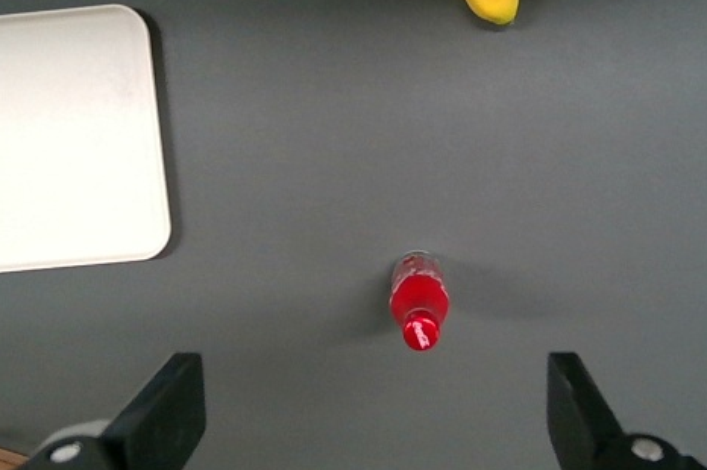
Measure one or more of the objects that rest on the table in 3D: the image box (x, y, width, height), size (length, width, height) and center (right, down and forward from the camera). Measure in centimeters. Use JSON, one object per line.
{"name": "red bottle", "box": [390, 252, 59, 100], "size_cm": [4.4, 4.2, 18.8], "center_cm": [5.9, 4.8, 53.3]}

